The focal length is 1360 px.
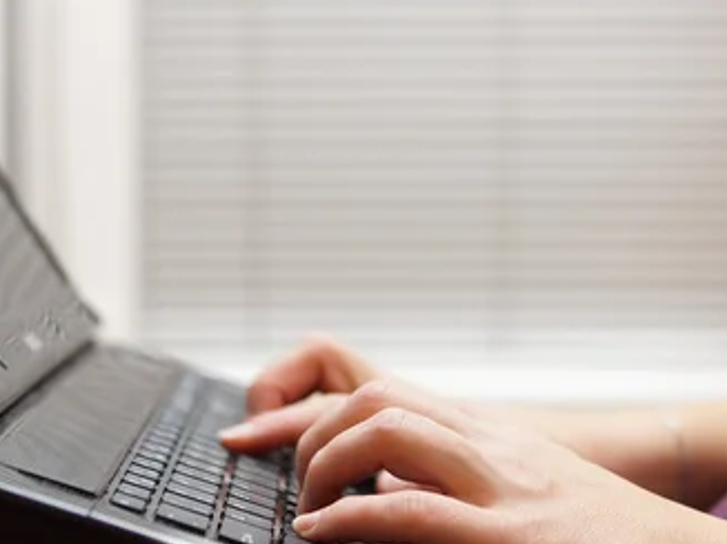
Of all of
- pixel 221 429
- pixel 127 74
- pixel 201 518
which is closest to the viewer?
pixel 201 518

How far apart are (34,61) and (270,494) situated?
3.87 ft

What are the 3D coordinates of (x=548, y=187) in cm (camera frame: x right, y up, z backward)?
(25, 11, -181)

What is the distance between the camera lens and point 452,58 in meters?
1.80

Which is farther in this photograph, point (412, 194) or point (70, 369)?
point (412, 194)

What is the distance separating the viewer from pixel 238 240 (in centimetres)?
184

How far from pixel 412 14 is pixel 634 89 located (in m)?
0.31

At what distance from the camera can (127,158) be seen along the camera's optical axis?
5.75 feet

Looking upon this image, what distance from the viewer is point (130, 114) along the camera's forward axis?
1758mm

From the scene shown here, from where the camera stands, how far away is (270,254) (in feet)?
6.03

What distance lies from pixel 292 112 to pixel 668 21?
51 centimetres

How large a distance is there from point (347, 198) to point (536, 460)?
1231 mm

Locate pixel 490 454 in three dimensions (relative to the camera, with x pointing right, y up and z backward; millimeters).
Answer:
(55, -79, -591)

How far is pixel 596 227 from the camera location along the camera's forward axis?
1.81 m

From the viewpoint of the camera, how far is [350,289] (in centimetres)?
184

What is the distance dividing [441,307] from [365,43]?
1.20 ft

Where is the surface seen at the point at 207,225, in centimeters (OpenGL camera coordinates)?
(-21, 6, -184)

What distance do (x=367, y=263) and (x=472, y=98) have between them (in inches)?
10.2

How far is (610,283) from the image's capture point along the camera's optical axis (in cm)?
182

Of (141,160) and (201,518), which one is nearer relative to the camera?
(201,518)

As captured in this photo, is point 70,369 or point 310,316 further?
point 310,316

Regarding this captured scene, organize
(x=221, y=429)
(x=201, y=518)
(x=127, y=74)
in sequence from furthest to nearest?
(x=127, y=74), (x=221, y=429), (x=201, y=518)

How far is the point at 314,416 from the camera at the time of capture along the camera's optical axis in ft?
2.54
